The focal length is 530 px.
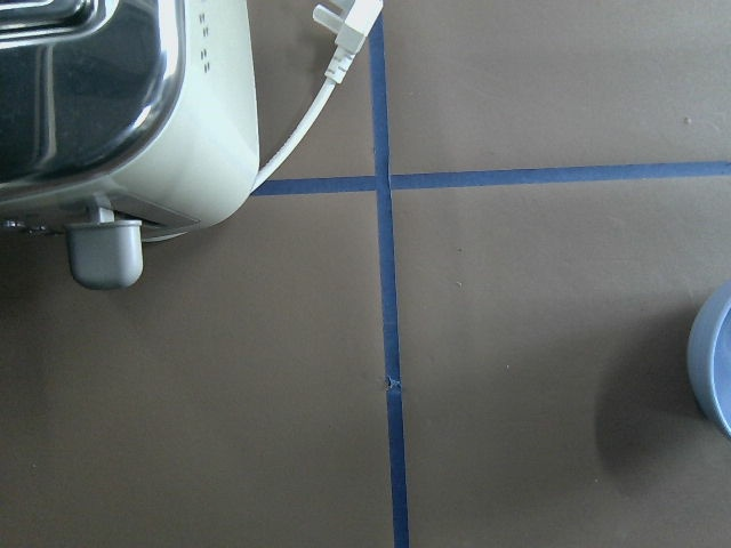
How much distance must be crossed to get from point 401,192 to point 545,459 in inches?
7.98

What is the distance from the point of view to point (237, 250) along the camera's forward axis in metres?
0.347

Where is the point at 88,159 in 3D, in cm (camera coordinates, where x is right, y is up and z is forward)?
(-8.5, 3.6, 16.3)

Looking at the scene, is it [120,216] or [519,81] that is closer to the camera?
[120,216]

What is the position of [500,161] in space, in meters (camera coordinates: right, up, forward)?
(0.089, 0.076, 0.351)

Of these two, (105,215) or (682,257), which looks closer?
(105,215)

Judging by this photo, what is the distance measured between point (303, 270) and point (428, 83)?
0.147m

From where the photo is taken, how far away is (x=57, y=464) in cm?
34.5

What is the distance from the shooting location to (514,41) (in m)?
0.349

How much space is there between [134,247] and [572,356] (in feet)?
0.918

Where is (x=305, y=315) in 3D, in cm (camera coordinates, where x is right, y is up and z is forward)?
(-4.0, -2.5, 34.9)

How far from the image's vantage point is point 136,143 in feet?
0.546

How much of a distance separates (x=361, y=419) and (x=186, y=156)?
0.214 metres

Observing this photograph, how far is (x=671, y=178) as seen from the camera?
355mm

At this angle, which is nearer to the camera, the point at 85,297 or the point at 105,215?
the point at 105,215

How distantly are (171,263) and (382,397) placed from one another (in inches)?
6.43

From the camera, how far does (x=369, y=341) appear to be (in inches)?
13.80

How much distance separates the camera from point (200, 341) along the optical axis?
34.7 centimetres

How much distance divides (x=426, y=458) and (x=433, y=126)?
220 millimetres

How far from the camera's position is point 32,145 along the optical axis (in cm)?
16.0

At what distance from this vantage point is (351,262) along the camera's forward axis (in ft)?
1.146
